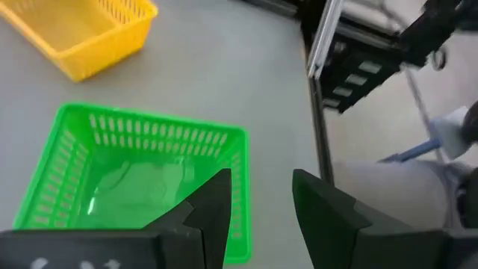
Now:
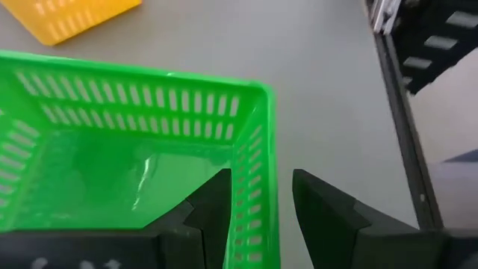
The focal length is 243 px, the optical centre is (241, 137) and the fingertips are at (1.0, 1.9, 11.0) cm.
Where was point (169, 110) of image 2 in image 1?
[182, 140]
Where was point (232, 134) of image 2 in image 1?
[218, 154]
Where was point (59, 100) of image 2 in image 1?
[109, 131]
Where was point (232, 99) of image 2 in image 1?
[223, 135]
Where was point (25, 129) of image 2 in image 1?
[82, 149]
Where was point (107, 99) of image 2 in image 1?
[143, 132]
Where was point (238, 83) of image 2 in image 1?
[228, 127]
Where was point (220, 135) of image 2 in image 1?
[211, 154]
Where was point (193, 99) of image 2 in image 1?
[199, 134]
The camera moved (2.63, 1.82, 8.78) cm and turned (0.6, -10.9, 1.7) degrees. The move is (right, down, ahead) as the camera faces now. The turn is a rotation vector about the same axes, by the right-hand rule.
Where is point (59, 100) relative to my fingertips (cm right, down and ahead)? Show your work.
In image 1: (109, 131)
Lens distortion: small
Without the rotation = (109, 131) rotated by (-0.6, 10.9, -1.7) degrees = (164, 137)
Disparity in x = 164 - 59 = 105 px
Pixels from centre = 164 - 241 = -77 px
Depth = (focal length × move right - pixels from centre × move ahead) / disparity = (243 × 2.63 - (-77) × 8.78) / 105 = (639.09 - (-676.06)) / 105 = 1315.15 / 105 = 12.5 cm
Right of the camera ≈ -9.5 cm
Down from the camera ≈ -1.9 cm
From the fingertips = (right, down, depth) - fingertips = (-9.5, -1.9, 12.5) - (1.0, 1.9, 11.0) = (-10.5, -3.8, 1.5) cm
Would the fingertips close on that exact spot? no
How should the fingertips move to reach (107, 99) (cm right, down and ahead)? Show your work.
In image 1: (143, 132)
Lens distortion: small
Without the rotation = (143, 132) rotated by (-0.6, 10.9, -1.7) degrees = (193, 137)
Disparity in x = 193 - 107 = 86 px
Pixels from centre = 193 - 241 = -48 px
Depth = (focal length × move right - pixels from centre × move ahead) / disparity = (243 × 2.63 - (-48) × 8.78) / 86 = (639.09 - (-421.44)) / 86 = 1060.53 / 86 = 12.3 cm
Right of the camera = (x - centre x) × depth / focal length = (107 - 241) × 12.3 / 243 = -6.8 cm
Down from the camera = (y - centre y) × depth / focal length = (99 - 137) × 12.3 / 243 = -1.9 cm
From the fingertips = (right, down, depth) - fingertips = (-6.8, -1.9, 12.3) - (1.0, 1.9, 11.0) = (-7.8, -3.8, 1.3) cm
Would the fingertips close on that exact spot? no
